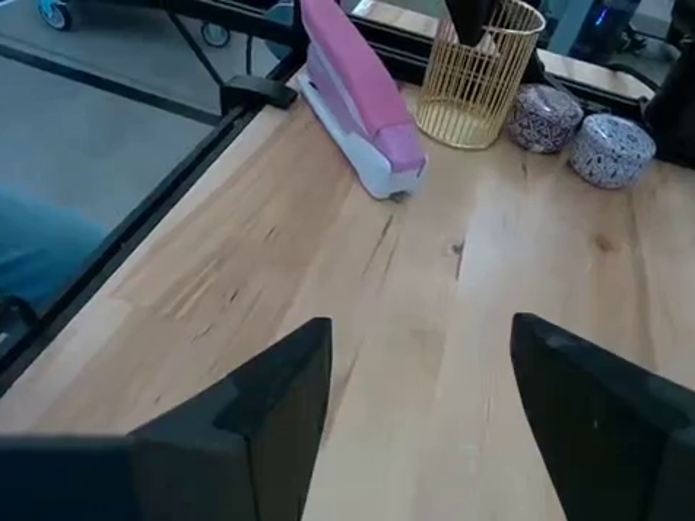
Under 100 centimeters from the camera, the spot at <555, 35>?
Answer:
no
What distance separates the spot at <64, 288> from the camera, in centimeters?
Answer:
25.7 centimeters
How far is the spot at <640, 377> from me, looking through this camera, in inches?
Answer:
2.9 inches
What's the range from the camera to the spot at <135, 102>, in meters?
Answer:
1.825 meters
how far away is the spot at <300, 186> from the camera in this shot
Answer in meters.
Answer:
0.336 meters
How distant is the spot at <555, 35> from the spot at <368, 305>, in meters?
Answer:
1.976 meters
